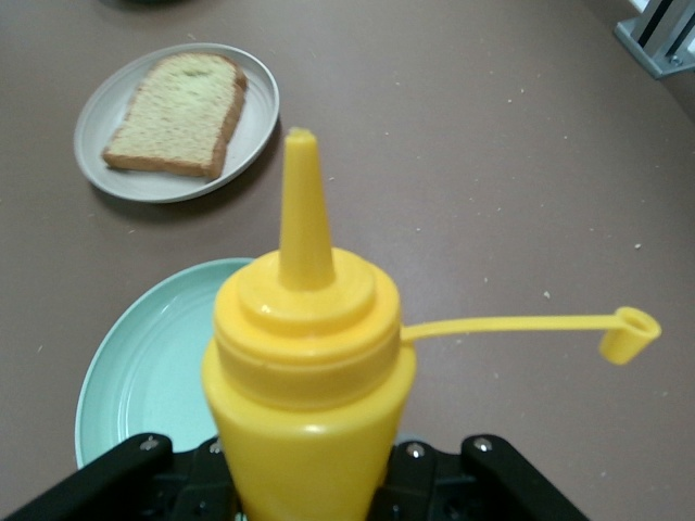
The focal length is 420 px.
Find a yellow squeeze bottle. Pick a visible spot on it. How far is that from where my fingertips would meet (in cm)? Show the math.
Where the fingertips would meet: pixel (322, 415), depth ≈ 16.4 cm
Yellow squeeze bottle: pixel (310, 369), depth ≈ 8.0 cm
Ahead = object depth - fingertip depth = 8.0 - 16.4 = -8.4 cm
Right of the fingertips ≈ 0.3 cm
Down from the fingertips ≈ -3.9 cm
Straight-line distance = sqrt(ahead^2 + right^2 + down^2) = sqrt((-8.4)^2 + 0.3^2 + (-3.9)^2) = 9.3 cm
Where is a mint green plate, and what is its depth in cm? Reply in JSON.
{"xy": [141, 388], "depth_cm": 31.0}
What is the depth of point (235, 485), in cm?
9.9
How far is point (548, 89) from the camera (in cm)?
41.2
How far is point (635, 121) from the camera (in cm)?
38.6
